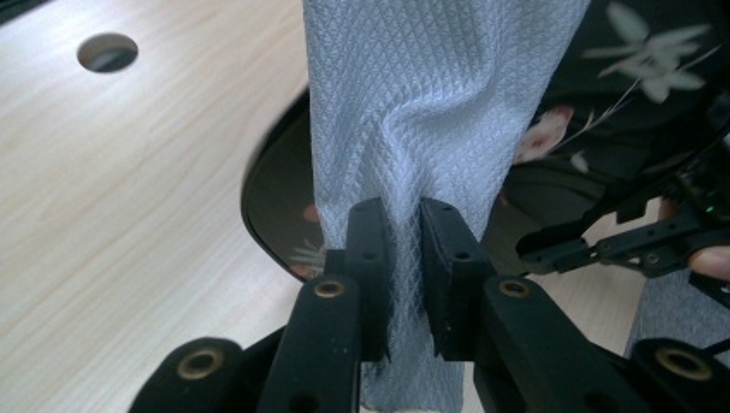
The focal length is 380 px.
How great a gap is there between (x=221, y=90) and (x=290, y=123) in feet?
0.809

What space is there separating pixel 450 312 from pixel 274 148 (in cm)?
9.7

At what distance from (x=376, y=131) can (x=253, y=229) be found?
11.6cm

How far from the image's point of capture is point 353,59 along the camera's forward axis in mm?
92

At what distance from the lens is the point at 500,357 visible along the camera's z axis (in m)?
0.067

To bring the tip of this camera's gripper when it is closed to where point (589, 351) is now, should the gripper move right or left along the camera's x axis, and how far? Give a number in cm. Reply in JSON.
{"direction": "right", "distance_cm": 2.3}

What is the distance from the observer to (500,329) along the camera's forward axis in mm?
62

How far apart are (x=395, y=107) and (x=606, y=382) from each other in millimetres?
76

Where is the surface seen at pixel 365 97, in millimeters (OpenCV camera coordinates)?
(0, -29, 98)

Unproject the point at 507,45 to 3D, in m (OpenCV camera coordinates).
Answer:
(0.039, -0.044, 0.102)

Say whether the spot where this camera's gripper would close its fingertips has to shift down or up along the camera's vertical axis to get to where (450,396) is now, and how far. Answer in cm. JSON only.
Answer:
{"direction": "down", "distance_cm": 4.4}

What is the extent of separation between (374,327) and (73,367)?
26.4 cm

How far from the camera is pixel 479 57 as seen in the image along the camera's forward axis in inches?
3.88

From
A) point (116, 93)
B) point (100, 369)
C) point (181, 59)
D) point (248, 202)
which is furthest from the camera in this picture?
point (181, 59)

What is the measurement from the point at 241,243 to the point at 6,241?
0.162 metres

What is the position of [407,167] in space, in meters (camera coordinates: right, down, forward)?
(0.011, -0.010, 0.099)

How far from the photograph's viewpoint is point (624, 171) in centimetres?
20.8

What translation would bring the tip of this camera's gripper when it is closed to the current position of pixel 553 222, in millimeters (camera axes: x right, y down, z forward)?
(110, 3, 123)

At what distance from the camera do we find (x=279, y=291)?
0.918 feet

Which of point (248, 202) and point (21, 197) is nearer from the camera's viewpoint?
point (248, 202)

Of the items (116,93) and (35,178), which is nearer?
(35,178)

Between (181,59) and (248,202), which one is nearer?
(248,202)

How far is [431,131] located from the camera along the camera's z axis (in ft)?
0.354

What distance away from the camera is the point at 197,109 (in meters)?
0.333

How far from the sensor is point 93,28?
350 mm

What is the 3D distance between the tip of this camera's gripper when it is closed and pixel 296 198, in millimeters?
75

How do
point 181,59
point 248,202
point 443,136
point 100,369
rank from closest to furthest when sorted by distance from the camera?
point 443,136 → point 248,202 → point 100,369 → point 181,59
